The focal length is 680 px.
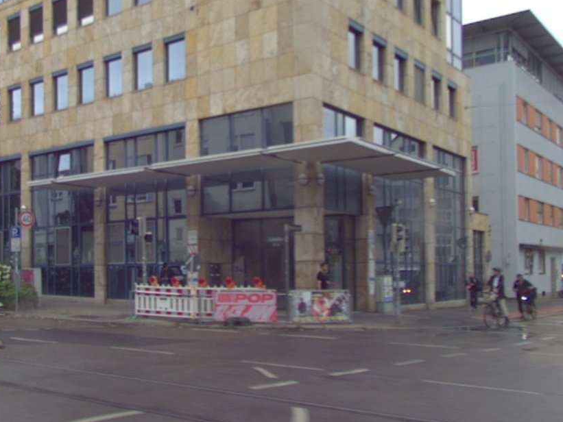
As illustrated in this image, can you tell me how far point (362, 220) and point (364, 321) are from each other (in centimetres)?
630

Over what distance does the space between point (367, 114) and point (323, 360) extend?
17.0m

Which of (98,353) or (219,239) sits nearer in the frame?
(98,353)

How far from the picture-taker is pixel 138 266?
26353 millimetres

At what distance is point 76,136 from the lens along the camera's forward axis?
2851 cm

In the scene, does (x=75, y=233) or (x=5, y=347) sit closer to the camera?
(x=5, y=347)

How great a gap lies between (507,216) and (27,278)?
3135 centimetres

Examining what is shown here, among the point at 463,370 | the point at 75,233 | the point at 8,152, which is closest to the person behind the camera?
the point at 463,370

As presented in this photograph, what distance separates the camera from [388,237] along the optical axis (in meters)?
22.8

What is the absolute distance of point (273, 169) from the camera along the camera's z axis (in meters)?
23.6

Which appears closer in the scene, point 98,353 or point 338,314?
point 98,353

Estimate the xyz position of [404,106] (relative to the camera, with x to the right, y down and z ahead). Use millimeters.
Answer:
(4878, -4117, 29810)

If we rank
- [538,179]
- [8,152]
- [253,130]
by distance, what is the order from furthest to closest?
1. [538,179]
2. [8,152]
3. [253,130]

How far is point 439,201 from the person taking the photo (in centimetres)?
3346

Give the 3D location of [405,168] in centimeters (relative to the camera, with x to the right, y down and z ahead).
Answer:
(437, -148, 2647)

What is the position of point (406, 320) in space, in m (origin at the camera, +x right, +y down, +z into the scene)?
(3.74, 3.28, 21.96)

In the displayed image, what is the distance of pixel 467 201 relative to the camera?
120ft

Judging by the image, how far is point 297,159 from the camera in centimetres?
2291

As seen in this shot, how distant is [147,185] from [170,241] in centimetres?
243

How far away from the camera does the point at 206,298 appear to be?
20.5m

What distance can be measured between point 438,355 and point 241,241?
15.3 metres

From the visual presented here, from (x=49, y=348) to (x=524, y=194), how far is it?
139ft

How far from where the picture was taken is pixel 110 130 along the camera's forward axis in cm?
2754
